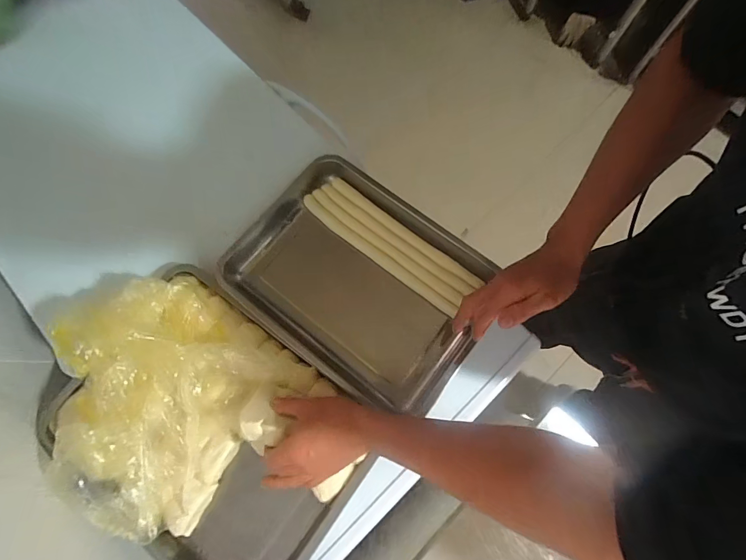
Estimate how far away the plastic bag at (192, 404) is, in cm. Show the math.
Opposite edges: (255, 325), (92, 520)
Real size ≈ 34.0 cm
Size in pixels = sqrt((255 - 92)^2 + (520 - 325)^2) = 254 px
Focal length ≈ 370 px
Depth = focal length * real size / size in pixels = 370 * 34.0 / 254 = 49.5 cm
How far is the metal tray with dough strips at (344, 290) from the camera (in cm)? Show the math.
Opposite edges: (256, 220), (461, 363)
Real size ≈ 41.0 cm
Size in pixels = sqrt((461 - 256)^2 + (363 - 220)^2) = 250 px
Depth = focal length * real size / size in pixels = 370 * 41.0 / 250 = 60.7 cm
